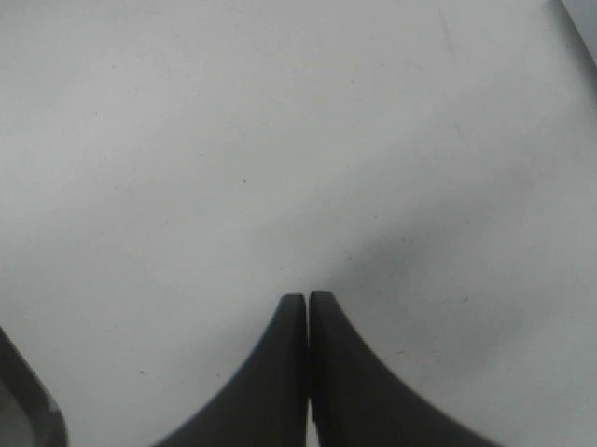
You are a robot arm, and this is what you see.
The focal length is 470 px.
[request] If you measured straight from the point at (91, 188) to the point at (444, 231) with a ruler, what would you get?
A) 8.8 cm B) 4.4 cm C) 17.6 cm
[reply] C
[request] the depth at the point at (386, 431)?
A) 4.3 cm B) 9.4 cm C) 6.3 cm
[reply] C
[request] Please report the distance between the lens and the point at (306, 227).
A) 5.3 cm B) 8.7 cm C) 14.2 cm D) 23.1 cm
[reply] D
